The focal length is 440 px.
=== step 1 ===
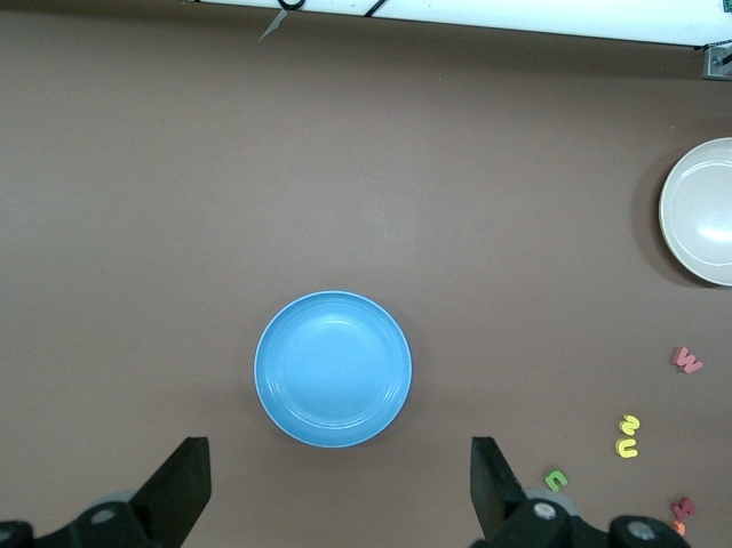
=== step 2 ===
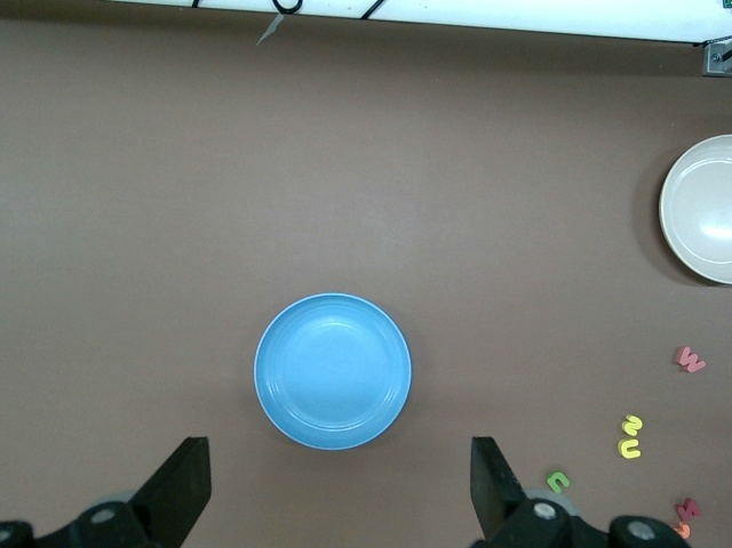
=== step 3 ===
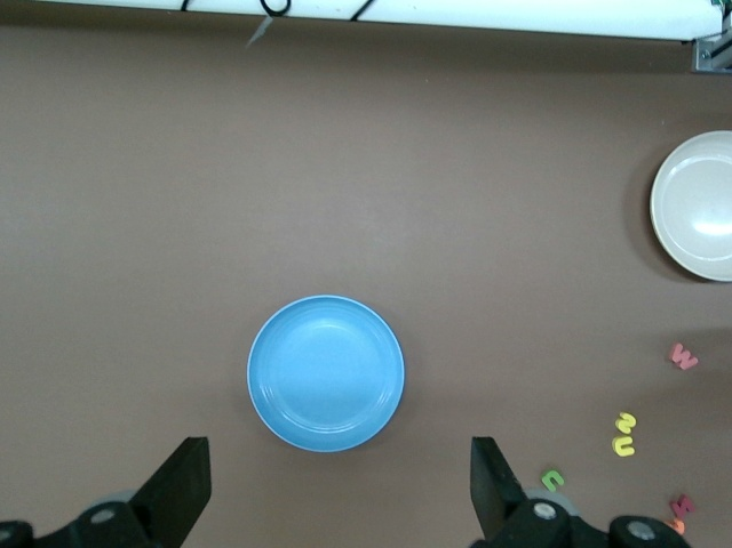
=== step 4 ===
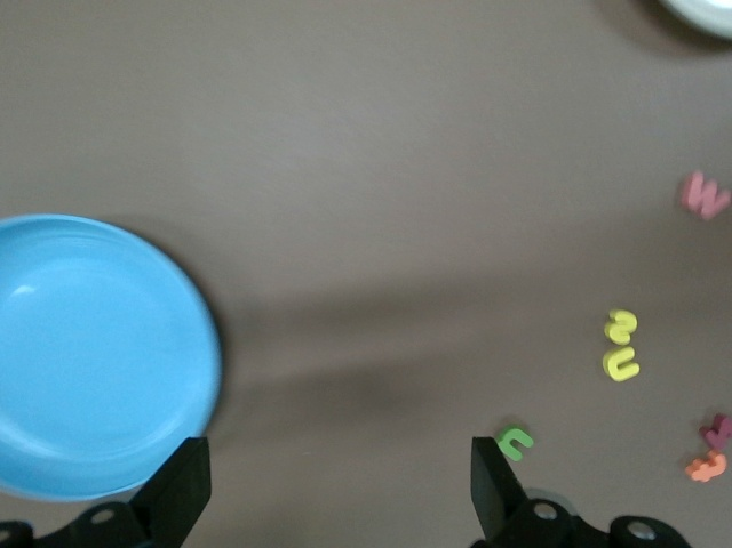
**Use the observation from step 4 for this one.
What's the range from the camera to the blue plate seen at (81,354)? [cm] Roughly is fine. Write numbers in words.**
Thirty-one centimetres.

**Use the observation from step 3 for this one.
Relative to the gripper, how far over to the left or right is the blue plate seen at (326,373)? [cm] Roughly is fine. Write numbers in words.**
Five centimetres left.

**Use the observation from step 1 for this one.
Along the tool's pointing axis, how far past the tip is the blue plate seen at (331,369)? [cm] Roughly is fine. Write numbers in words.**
Forty centimetres.

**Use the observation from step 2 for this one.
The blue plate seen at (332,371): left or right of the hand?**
Left.

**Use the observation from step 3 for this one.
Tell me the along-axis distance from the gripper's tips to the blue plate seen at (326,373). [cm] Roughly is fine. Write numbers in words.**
Forty centimetres.

